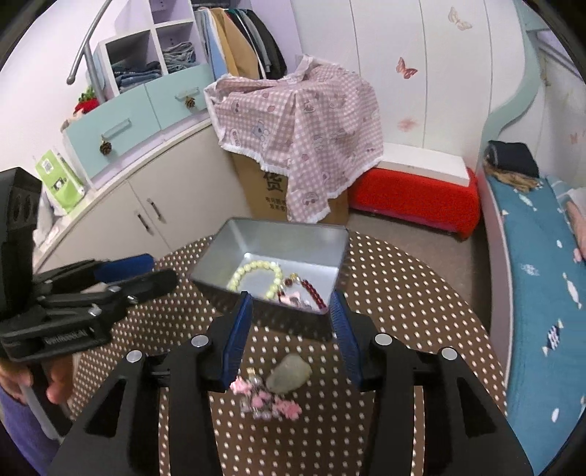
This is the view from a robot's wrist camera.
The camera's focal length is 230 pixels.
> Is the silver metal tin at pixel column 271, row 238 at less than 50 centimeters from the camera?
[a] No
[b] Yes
[b]
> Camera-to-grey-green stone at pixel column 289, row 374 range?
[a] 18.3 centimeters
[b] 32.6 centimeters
[a]
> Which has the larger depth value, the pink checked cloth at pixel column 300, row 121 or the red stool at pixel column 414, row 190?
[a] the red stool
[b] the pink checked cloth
[a]
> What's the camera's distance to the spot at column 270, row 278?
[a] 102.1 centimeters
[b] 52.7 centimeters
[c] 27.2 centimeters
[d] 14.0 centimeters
[c]
